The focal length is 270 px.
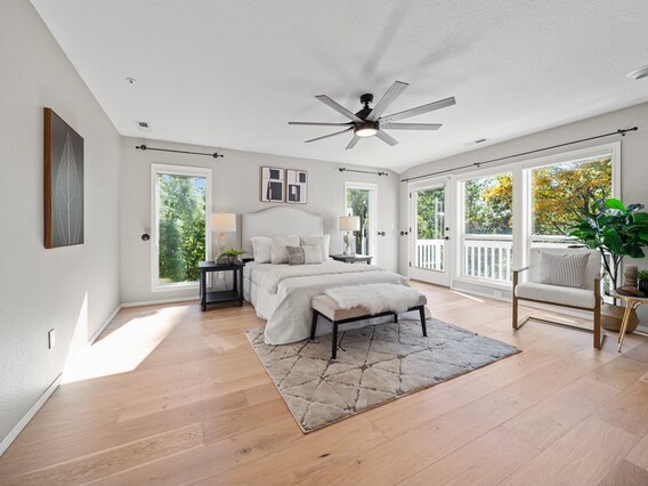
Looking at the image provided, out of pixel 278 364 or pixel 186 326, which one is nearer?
pixel 278 364

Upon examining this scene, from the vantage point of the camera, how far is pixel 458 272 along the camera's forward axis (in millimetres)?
5243

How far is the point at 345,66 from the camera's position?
91.5 inches

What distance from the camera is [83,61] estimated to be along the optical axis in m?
2.12

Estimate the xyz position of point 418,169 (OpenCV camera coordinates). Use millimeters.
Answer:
(2055, -1622, 5983)

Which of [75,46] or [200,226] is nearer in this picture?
[75,46]

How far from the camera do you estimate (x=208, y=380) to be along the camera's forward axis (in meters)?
2.00

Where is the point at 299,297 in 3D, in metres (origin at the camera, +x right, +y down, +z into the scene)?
(-0.26, 0.56, 2.72)

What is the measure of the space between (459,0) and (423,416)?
2602 mm

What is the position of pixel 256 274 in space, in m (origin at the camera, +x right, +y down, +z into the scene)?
(-0.96, 0.44, 3.70)

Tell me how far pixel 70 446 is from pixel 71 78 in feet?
8.91

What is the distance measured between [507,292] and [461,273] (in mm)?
869

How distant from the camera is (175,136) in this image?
12.6ft

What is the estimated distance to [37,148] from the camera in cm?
163

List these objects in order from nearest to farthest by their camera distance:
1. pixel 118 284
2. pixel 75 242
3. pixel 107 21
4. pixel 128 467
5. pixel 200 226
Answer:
1. pixel 128 467
2. pixel 107 21
3. pixel 75 242
4. pixel 118 284
5. pixel 200 226

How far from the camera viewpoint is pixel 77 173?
2153 millimetres

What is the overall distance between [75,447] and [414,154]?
18.4ft

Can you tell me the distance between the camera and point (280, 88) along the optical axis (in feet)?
8.68

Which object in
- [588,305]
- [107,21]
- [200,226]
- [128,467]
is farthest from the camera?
[200,226]

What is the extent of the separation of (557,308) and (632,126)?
236cm

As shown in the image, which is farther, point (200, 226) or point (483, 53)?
point (200, 226)

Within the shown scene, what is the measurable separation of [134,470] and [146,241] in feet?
11.5

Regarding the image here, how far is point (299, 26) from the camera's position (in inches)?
73.3
